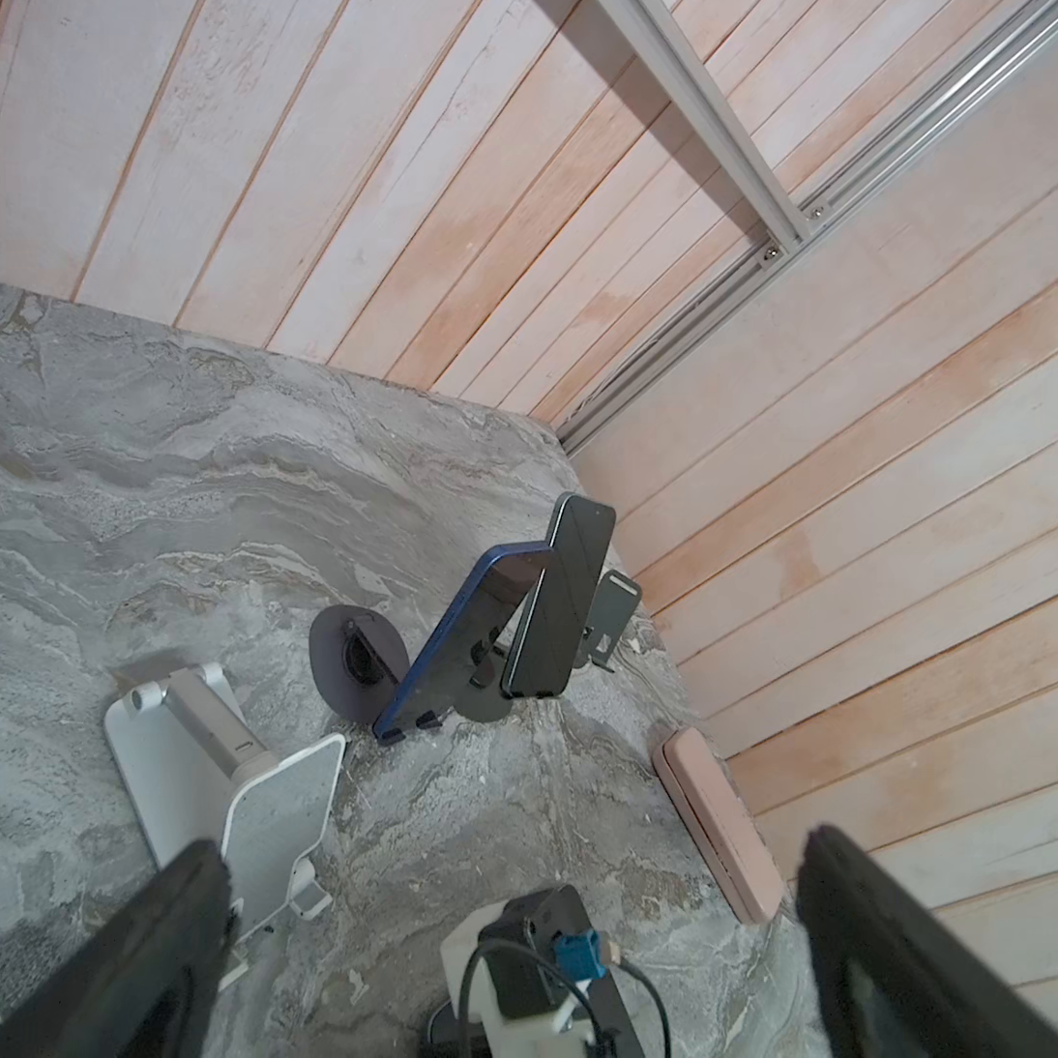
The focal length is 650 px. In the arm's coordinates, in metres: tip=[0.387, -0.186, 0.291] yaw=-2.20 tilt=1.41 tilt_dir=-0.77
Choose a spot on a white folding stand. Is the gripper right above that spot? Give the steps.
White folding stand: at (206, 785)
Spot straight below the gripper: below the image
Error right in the image: about 0.026 m
Error up in the image: about 0.135 m
Image right, in the arm's axes = (cos(yaw), sin(yaw)) = (cos(-2.20), sin(-2.20)) = (-0.589, -0.808)
Image up, in the arm's axes = (-sin(yaw), cos(yaw)) = (0.808, -0.589)
Move = error right * image right + error up * image up = 0.026 * (-0.589, -0.808) + 0.135 * (0.808, -0.589) = (0.094, -0.101) m
Goal = tip + move = (0.387, -0.186) + (0.094, -0.101) = (0.481, -0.287) m
Length of the move = sqrt(0.094^2 + (-0.101)^2) = 0.138 m
Lined up (within 0.02 m)? 0.138 >= 0.02, so no
